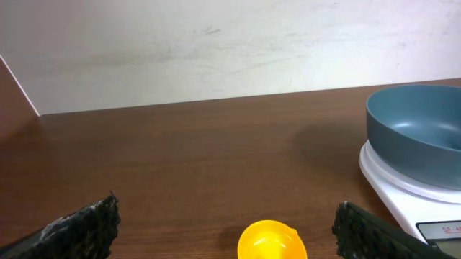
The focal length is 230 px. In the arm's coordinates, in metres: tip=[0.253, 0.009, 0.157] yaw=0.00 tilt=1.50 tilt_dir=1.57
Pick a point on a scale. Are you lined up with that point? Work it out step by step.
Scale: pixel (407, 203)
Where the gripper would land, going straight down: below the image
Offset right in the image ≈ 0.184 m
Offset up in the image ≈ 0.117 m
Image right, in the arm's axes = (cos(yaw), sin(yaw)) = (cos(0.00), sin(0.00)) = (1.000, 0.000)
Image up, in the arm's axes = (-sin(yaw), cos(yaw)) = (0.000, 1.000)
Move = offset right × image right + offset up × image up = 0.184 × (1.000, 0.000) + 0.117 × (0.000, 1.000) = (0.184, 0.117) m
Target = tip + move = (0.253, 0.009) + (0.184, 0.117) = (0.437, 0.126) m
Distance to move = √(0.184² + 0.117²) = 0.218 m
Lined up (within 0.02 m)? 0.218 ≥ 0.02, so no
